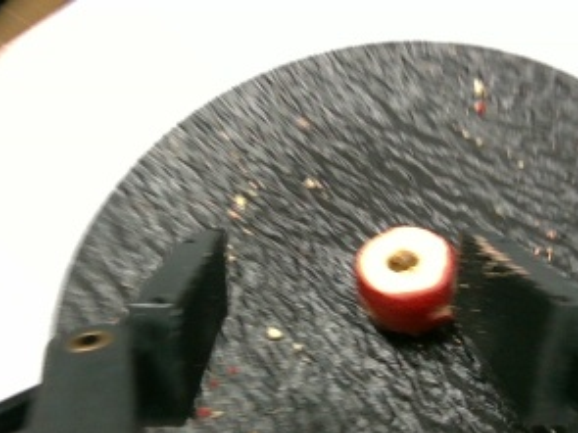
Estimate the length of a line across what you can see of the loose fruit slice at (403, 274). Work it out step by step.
Physical size: about 3.1 cm
Endpoints: (397, 330), (410, 225)
Apparent size = sqrt((410 - 397)^2 + (330 - 225)^2) = 106 px
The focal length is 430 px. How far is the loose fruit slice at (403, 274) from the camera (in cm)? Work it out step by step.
Distance = focal length * physical size / apparent size = 430 * 3.1 / 106 = 12.6 cm
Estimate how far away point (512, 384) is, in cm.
7.7
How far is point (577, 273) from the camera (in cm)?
11.7
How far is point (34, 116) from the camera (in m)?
0.30
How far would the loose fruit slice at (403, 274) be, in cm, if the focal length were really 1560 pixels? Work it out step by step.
Distance = focal length * physical size / apparent size = 1560 * 3.1 / 106 = 45.6 cm
